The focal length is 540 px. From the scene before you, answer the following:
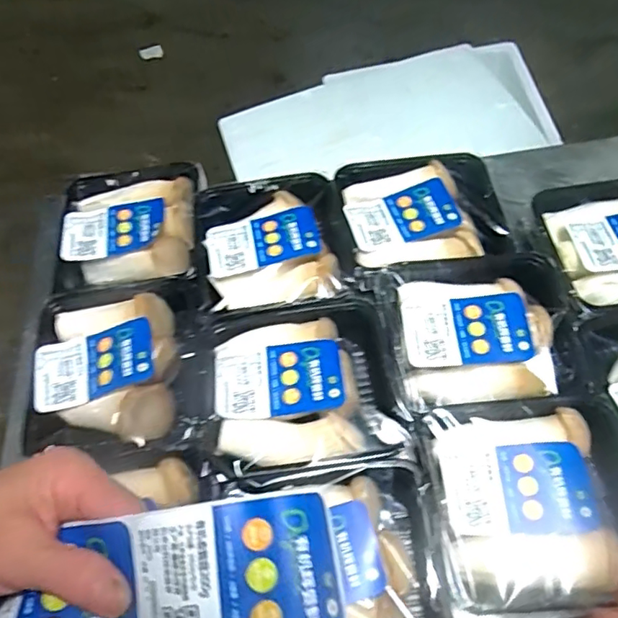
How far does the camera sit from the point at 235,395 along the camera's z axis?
1.379 feet

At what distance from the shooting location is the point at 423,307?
0.460 meters

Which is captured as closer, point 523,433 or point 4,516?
point 4,516

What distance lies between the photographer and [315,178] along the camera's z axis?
21.48 inches

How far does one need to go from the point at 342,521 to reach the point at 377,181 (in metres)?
0.331

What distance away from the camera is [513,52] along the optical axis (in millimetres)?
1302

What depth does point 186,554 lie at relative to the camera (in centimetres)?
22.6

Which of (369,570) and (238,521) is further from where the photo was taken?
(369,570)

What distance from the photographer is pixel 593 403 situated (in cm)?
41.7

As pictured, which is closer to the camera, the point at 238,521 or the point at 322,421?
the point at 238,521

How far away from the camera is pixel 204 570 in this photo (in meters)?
0.222

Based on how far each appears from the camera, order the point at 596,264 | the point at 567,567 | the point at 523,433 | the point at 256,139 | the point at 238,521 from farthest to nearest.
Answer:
the point at 256,139 → the point at 596,264 → the point at 523,433 → the point at 567,567 → the point at 238,521

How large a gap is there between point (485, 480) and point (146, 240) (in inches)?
14.36

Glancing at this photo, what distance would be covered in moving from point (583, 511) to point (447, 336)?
0.157m

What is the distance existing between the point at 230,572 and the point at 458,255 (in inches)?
13.86

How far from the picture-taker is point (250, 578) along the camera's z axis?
8.71 inches

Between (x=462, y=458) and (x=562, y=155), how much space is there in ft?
1.371

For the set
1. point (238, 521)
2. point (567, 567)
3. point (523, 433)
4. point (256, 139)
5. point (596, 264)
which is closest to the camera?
point (238, 521)

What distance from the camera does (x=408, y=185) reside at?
0.545 meters

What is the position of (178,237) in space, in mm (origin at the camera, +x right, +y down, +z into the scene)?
(-125, -69, 522)

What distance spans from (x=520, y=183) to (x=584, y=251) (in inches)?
5.42

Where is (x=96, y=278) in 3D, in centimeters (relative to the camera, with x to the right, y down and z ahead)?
(-20.4, -2.9, 51.7)

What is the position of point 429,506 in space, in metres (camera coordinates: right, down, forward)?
(0.085, 0.139, 0.379)
